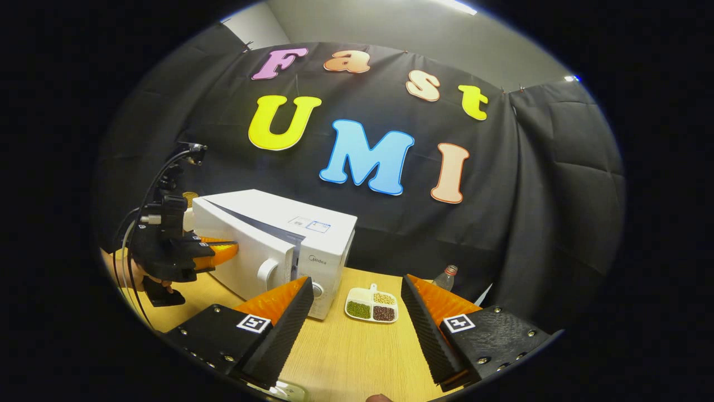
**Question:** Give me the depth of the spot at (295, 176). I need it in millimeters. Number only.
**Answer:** 705

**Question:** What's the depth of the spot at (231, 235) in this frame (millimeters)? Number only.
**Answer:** 284

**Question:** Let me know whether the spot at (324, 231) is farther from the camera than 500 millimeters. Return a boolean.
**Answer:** False

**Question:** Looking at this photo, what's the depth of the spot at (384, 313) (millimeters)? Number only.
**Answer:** 388

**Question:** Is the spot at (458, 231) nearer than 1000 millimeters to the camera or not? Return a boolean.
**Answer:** True

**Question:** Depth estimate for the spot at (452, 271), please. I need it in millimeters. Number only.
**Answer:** 365

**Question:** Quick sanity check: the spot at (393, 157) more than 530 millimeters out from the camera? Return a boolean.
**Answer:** True

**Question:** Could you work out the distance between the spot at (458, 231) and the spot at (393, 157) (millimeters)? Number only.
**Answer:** 465

